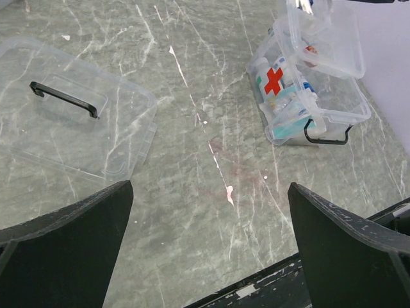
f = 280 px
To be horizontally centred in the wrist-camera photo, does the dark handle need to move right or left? Right.
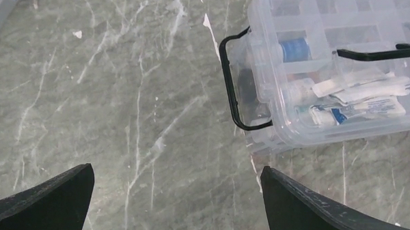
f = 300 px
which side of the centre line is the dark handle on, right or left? Right.
